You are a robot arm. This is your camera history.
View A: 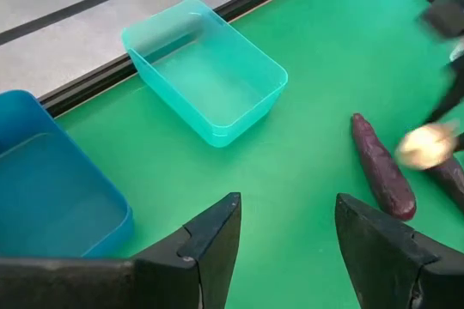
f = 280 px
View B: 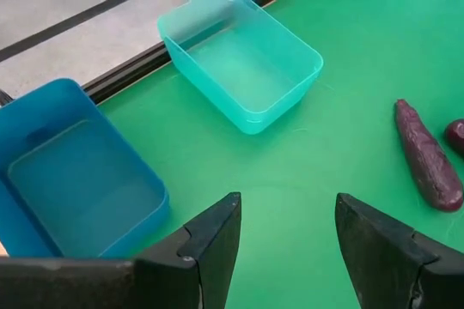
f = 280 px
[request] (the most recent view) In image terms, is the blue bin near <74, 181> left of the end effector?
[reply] Yes.
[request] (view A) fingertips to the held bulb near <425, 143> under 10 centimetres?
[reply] No.
